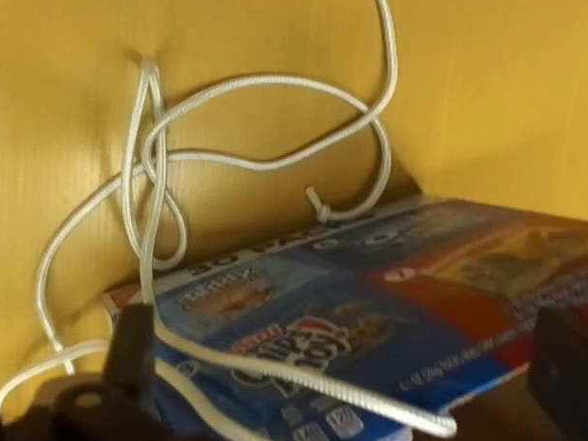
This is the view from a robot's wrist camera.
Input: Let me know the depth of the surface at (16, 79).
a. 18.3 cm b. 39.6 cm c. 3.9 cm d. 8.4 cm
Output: b
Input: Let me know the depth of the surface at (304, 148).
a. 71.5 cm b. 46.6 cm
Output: b
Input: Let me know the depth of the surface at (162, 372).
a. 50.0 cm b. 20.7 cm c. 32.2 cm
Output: c
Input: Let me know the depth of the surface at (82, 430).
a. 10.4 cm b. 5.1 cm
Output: a
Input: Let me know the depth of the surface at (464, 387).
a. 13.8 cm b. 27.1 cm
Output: b
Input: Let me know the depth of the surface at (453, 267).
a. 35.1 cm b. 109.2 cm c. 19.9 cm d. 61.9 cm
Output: a
